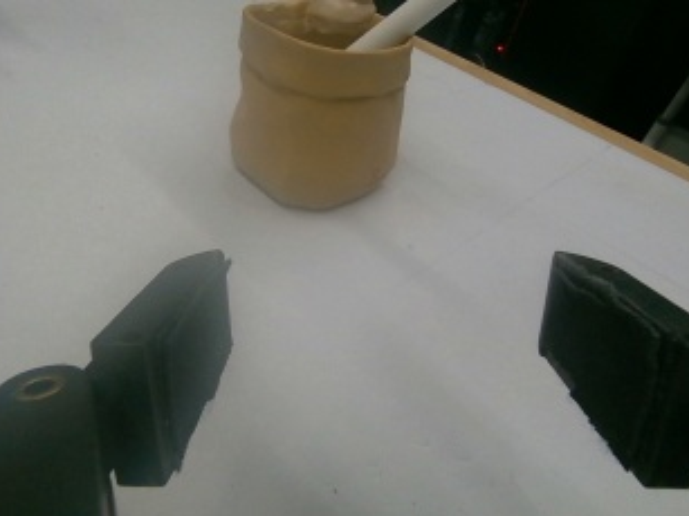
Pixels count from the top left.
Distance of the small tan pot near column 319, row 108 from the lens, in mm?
approx. 202mm
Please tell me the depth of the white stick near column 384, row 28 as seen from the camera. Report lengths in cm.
approx. 20.9cm
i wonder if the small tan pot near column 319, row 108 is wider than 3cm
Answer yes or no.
yes
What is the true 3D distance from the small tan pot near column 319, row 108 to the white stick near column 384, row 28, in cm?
approx. 4.7cm
